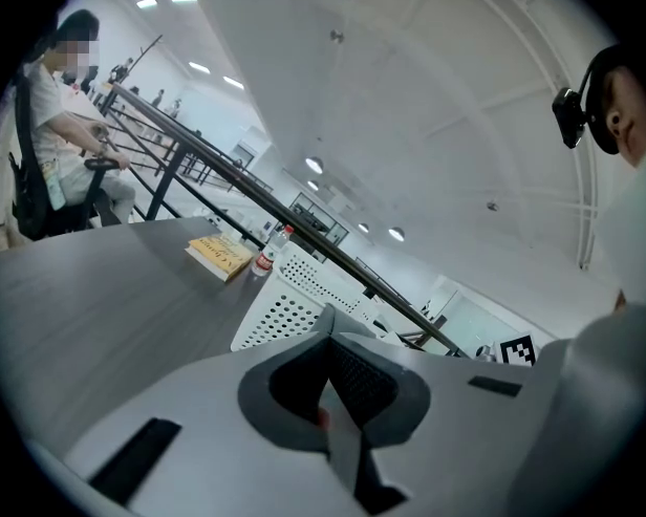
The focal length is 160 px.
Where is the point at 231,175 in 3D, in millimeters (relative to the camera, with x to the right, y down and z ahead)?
(-459, -411, 677)

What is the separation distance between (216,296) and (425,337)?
13.106ft

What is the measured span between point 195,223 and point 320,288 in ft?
1.844

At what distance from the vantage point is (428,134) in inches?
83.94

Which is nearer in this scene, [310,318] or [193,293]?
[310,318]

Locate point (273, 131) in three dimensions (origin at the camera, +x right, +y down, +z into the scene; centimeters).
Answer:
(-131.5, -329.4, 337.7)

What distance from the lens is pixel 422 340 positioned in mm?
2938

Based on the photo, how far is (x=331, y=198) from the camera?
639.2cm

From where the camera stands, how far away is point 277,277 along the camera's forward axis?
22.4 centimetres

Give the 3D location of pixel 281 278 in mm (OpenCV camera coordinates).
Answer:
(-59, 28, 221)

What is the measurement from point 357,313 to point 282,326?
347mm

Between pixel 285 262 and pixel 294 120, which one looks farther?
pixel 294 120

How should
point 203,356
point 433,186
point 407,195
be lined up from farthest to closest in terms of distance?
point 407,195
point 433,186
point 203,356

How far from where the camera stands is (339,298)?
518 millimetres

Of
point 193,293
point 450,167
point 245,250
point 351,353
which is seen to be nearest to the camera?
point 351,353

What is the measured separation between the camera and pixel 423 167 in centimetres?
283.3

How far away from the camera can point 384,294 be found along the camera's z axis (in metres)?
0.944

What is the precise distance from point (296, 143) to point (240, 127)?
1871mm

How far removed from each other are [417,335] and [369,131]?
4655 millimetres

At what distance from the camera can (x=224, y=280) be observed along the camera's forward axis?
1.413ft

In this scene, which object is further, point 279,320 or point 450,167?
point 450,167

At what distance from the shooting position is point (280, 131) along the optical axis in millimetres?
3575

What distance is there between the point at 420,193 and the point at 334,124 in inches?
109.37
